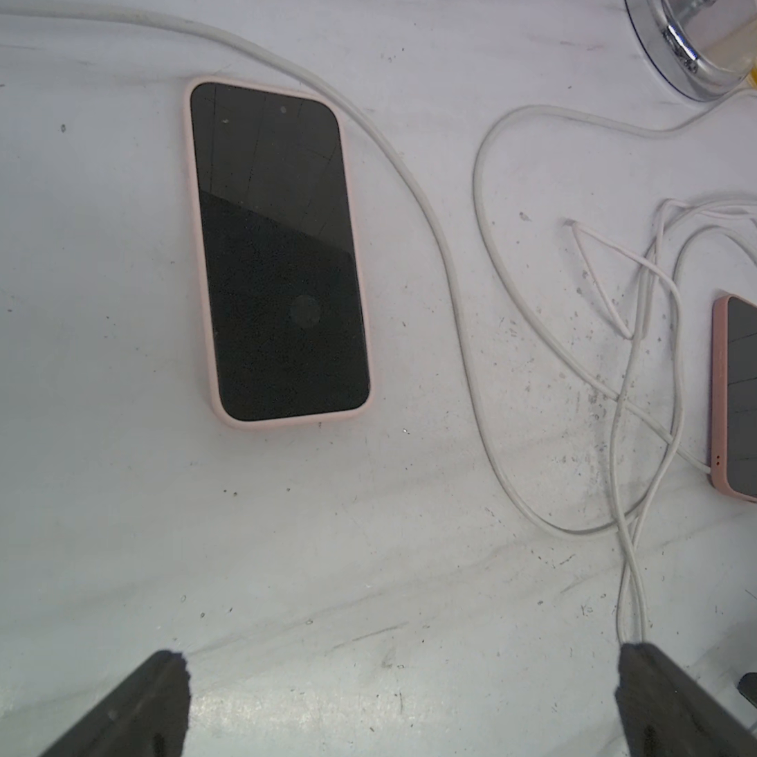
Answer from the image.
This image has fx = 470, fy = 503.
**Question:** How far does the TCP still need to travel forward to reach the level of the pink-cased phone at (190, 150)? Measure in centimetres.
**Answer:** Around 16cm

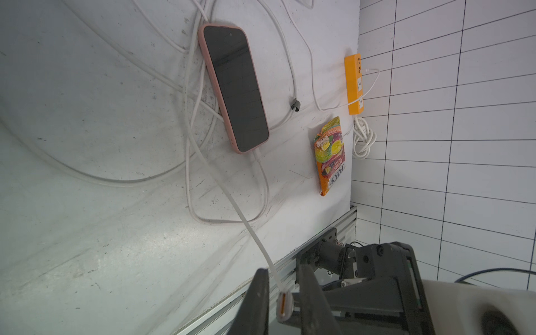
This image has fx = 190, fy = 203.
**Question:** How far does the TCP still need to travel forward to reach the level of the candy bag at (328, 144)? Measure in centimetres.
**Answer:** Around 36cm

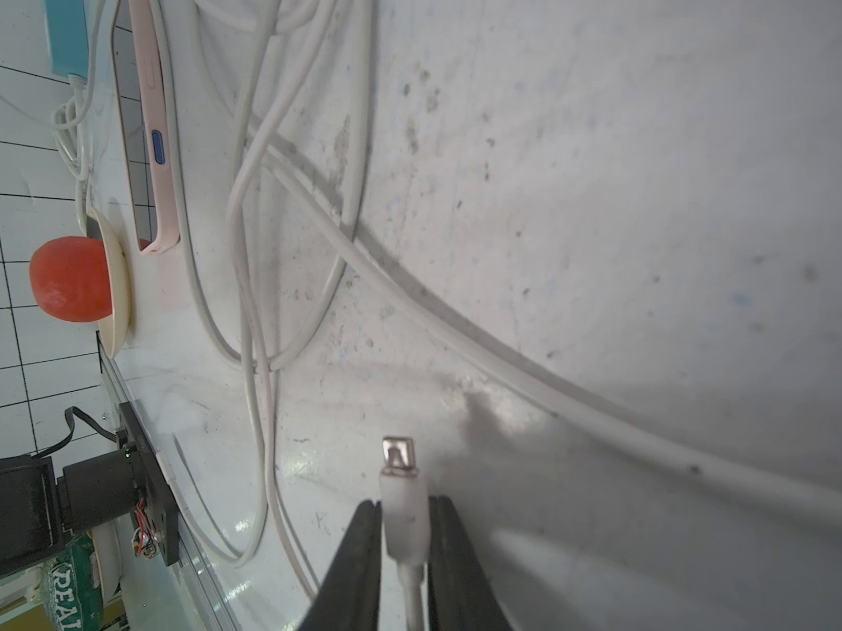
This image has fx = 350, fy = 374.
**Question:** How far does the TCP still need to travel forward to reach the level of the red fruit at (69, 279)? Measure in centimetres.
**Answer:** Around 25cm

